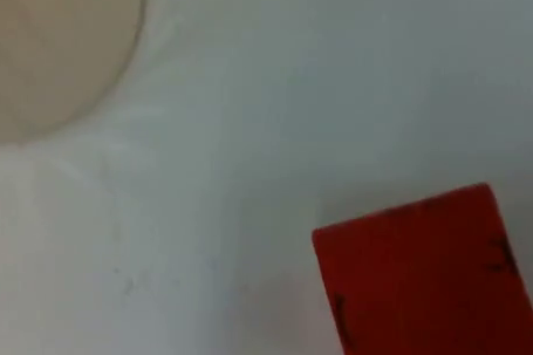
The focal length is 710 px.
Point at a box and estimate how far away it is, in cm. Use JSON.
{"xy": [22, 34], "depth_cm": 19.2}
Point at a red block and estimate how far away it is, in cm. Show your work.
Location: (428, 293)
Edges: (336, 324), (519, 271)
Apparent size = √((519 - 336)² + (324 - 271)²) = 191 px
Real size ≈ 4.9 cm
Distance from the camera = focal length × real size / apparent size = 710 × 4.9 / 191 = 18.2 cm
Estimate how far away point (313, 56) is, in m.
0.255
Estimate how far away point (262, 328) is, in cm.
23.7
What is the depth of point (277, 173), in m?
0.247
